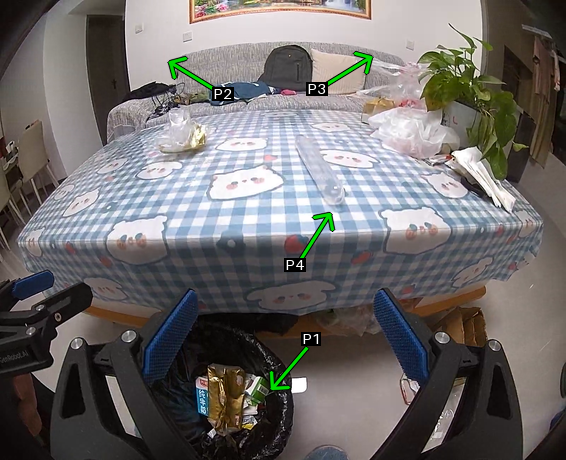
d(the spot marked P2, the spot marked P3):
75 inches
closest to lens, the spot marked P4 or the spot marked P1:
The spot marked P4
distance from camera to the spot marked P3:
15 inches
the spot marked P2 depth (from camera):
51 inches
